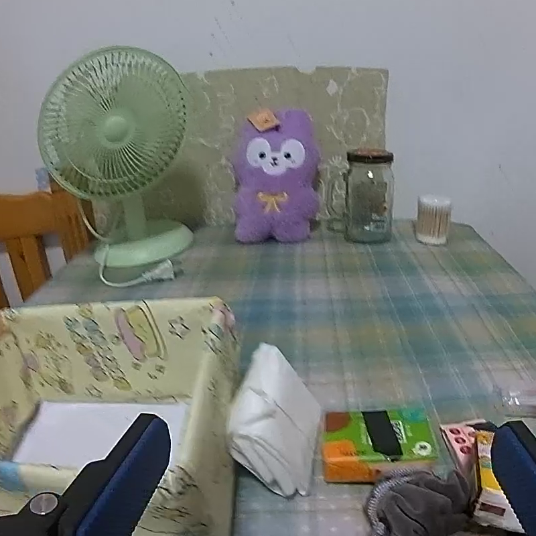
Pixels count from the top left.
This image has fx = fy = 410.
Rotate the picture so its left edge becomes the top. Is the purple plush toy now above or below the green desk fan?
Options: above | below
Answer:
below
If I tell a helper to swap the purple plush toy with the green desk fan, in which direction would they carry the purple plush toy across the image, left or right?
Options: left | right
Answer:
left
Is it false that the dark grey cloth at (425, 507) sits left of the photo's centre?
Options: yes | no
Answer:
yes
